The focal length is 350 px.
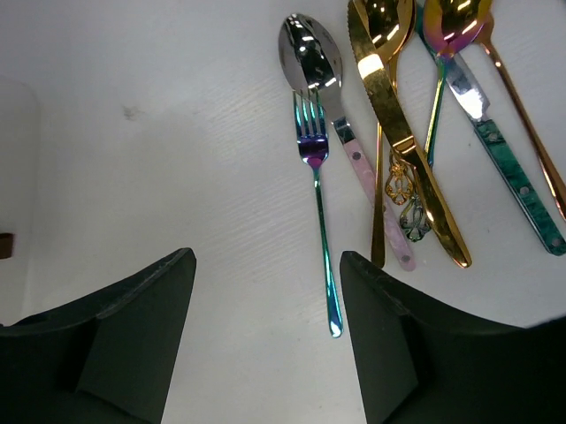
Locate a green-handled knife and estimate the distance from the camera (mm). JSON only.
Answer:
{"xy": [505, 160], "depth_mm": 250}

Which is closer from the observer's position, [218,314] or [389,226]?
[389,226]

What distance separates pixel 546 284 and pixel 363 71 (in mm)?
219

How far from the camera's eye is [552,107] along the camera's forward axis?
0.796ft

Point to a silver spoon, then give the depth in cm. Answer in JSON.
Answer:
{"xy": [312, 53], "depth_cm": 23.8}

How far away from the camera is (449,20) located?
22.2cm

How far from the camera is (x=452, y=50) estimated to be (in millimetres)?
236

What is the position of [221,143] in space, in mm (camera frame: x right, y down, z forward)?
(-48, -61, 284)

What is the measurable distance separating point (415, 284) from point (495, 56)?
0.591 ft

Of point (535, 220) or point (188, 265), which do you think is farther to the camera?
point (535, 220)

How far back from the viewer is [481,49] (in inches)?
9.49

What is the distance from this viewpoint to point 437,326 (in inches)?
2.71

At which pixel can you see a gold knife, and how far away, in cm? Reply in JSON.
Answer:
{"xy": [398, 132], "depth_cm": 25.2}

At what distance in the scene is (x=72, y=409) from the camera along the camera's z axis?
6.8cm

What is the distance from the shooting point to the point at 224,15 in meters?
0.26

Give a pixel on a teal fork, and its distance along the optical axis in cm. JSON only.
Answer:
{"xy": [319, 212], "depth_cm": 28.2}

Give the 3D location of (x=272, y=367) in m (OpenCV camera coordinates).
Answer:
(-0.006, 0.141, 0.324)

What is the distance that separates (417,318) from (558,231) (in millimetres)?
252

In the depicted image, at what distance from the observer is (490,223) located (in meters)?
0.27

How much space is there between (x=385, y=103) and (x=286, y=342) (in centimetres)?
21.9

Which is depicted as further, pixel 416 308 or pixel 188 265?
pixel 188 265
